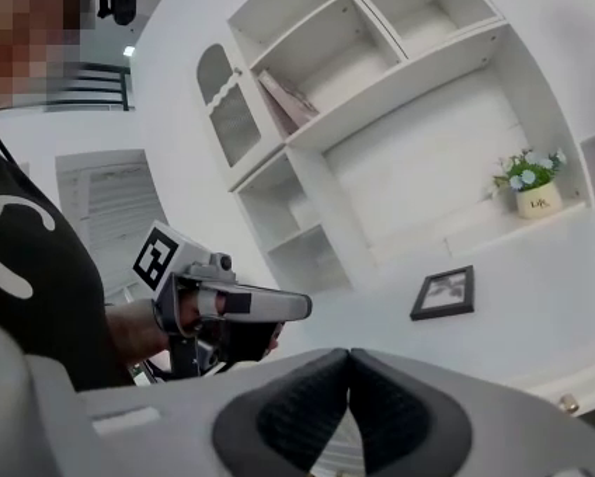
In this photo, does the spot at (263, 72) lie less than 40 cm from the point the shot was taken from? (yes/no)
no

For this image, determine the depth of the spot at (288, 218). No need to be exact. Answer in a sentence.
The depth of the spot at (288, 218) is 96 cm.

I'm trying to tell which is farther from the camera, the spot at (365, 284) or the spot at (162, 313). Answer in a sentence.
Checking the spot at (365, 284) against the spot at (162, 313), the farther from the camera turns out to be the spot at (365, 284).

Tell me the distance between the spot at (365, 284) and the spot at (264, 117). No need to be exact. Answer in a sentence.
The direct distance between the spot at (365, 284) and the spot at (264, 117) works out to 63 cm.

At what distance from the camera does the spot at (264, 117) appear? No need to be exact. Answer in a sentence.
Looking through the camera, the spot at (264, 117) is about 63 cm away.

What's the as-the-crow-flies distance from the spot at (417, 282) to the spot at (263, 72)? No need to be exact. Answer in a sentence.
The estimated distance from the spot at (263, 72) to the spot at (417, 282) is 82 cm.

